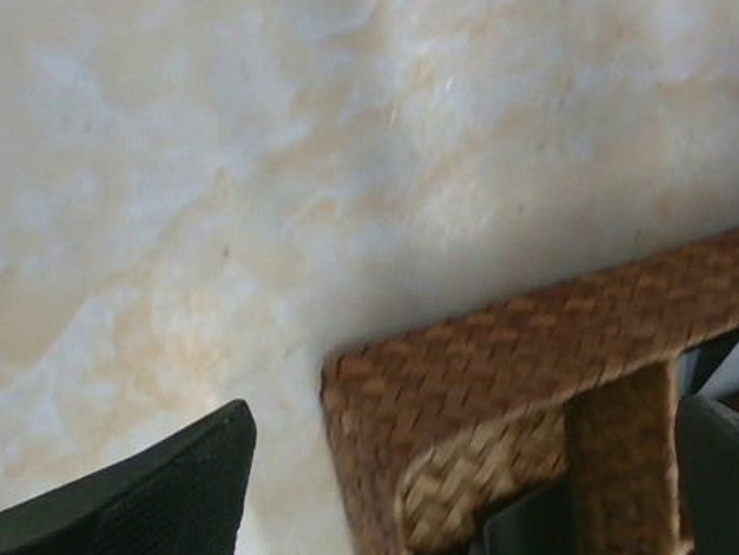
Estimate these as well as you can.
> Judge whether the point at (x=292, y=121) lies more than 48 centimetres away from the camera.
No.
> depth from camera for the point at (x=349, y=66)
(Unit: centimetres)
Approx. 25.5 centimetres.
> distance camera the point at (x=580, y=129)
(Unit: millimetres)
Approx. 289 millimetres.
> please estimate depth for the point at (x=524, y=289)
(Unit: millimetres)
Approx. 302 millimetres.
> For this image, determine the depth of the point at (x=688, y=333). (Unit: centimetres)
Approx. 23.9 centimetres.
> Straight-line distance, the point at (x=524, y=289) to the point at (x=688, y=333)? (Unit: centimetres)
Approx. 8.0 centimetres.
